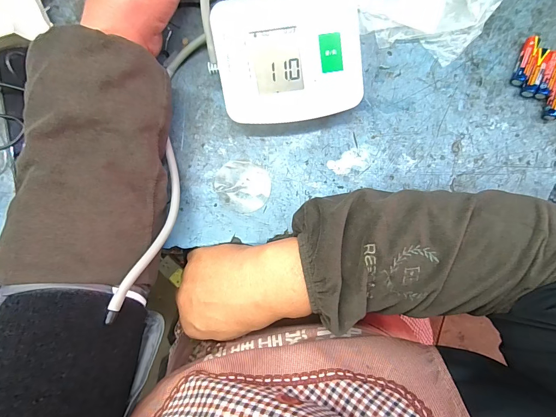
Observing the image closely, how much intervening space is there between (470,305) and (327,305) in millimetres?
112

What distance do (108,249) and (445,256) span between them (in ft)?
0.86

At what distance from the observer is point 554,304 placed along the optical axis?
206 mm

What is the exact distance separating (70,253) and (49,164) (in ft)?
0.22

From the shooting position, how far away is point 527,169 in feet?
1.04

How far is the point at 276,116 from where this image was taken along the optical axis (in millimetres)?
310

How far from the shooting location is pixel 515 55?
0.32 metres

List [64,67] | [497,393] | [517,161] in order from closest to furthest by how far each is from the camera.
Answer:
[497,393], [64,67], [517,161]

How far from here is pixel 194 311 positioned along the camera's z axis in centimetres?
30.5

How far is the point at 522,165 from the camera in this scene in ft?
1.04

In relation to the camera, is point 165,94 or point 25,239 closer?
point 25,239

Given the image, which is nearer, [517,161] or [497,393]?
[497,393]

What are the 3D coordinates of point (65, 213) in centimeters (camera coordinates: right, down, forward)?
(-15.7, 0.3, 25.2)

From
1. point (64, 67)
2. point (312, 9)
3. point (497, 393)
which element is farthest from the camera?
point (312, 9)

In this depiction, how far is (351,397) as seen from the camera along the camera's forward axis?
0.742 feet

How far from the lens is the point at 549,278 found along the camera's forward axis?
21.2 cm

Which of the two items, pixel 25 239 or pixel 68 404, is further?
pixel 25 239

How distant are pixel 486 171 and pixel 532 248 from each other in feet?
0.40

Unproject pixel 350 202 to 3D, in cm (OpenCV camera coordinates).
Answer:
(5.9, -0.5, 25.8)

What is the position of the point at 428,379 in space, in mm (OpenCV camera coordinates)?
(115, 129, 237)

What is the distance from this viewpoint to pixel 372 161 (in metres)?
0.33

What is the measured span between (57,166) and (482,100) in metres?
0.39

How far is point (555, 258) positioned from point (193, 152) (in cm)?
32.1
